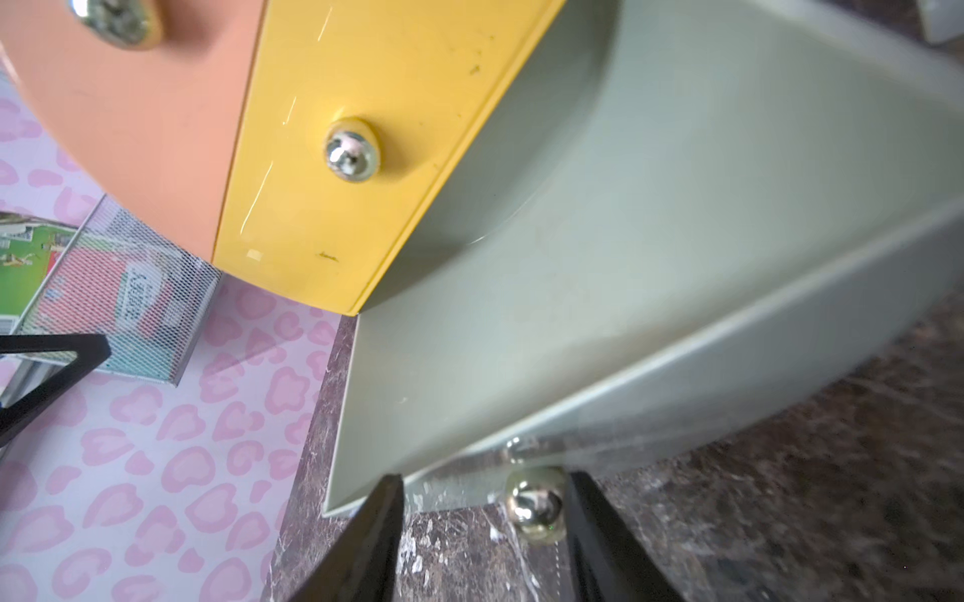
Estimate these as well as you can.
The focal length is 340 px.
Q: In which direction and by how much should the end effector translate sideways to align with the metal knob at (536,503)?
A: From here, 1.8 cm to the right.
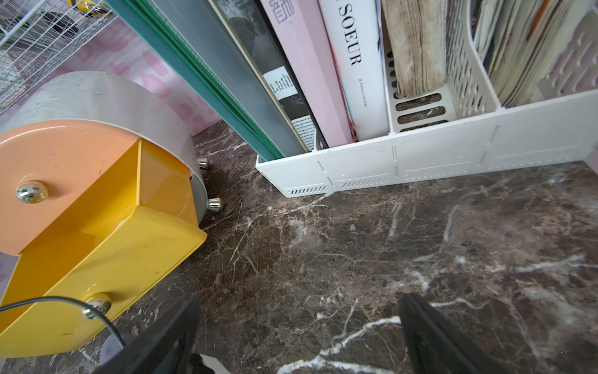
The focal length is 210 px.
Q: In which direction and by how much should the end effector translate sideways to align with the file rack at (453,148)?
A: From here, 15.2 cm to the right.
